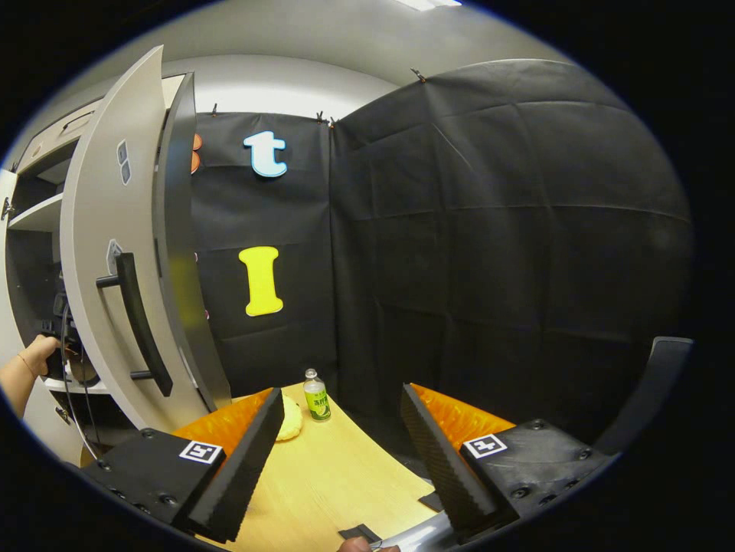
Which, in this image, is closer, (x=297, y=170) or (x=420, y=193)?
(x=420, y=193)

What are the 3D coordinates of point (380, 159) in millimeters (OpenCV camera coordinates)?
(68, -540, 910)

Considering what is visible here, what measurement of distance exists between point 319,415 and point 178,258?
667 millimetres

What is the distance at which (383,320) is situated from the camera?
3.388ft

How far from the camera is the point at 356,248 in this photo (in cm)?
112.2

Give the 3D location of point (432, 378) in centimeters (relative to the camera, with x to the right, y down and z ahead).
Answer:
(26.1, 43.7, 84.5)

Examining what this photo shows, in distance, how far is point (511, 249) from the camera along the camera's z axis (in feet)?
1.90

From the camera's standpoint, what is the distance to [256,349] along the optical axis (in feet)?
3.31

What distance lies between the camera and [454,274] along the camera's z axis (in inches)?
28.94

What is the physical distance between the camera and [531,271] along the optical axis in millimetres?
541

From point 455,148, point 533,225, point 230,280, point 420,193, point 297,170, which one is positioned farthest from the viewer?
point 297,170

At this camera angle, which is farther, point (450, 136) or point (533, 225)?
point (450, 136)

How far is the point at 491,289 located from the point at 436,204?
344 millimetres

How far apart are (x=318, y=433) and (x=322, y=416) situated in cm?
7.1

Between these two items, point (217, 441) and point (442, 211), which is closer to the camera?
point (217, 441)

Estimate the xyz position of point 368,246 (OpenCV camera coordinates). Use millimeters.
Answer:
(7, -144, 1054)

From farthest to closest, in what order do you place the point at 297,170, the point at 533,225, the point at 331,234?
the point at 331,234 > the point at 297,170 > the point at 533,225

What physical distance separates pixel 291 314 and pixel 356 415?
81.1 cm

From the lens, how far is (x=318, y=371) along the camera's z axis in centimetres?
124.6

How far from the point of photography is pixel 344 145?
109.4 centimetres

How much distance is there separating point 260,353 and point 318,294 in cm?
44.1

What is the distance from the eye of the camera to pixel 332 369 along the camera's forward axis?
1309 millimetres

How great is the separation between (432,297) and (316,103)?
1.38m
